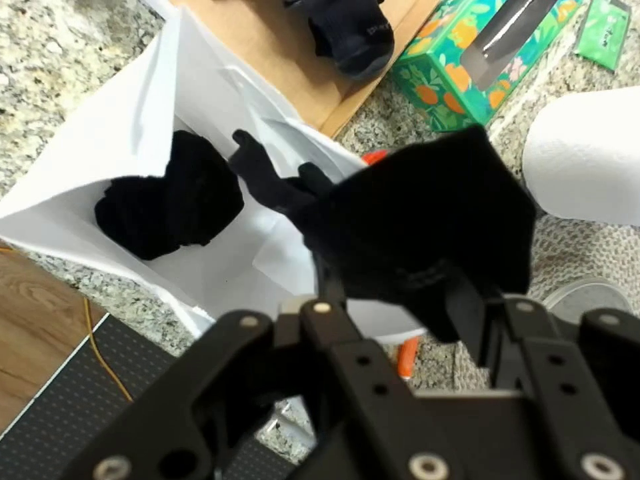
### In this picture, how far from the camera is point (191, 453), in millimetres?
82 millimetres

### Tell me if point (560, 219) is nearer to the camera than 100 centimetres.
Yes

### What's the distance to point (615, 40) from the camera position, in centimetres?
62.0 centimetres

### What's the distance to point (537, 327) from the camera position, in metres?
0.118 metres

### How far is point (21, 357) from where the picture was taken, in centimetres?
127.6 centimetres

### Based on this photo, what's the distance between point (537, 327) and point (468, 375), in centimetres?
53.5 centimetres

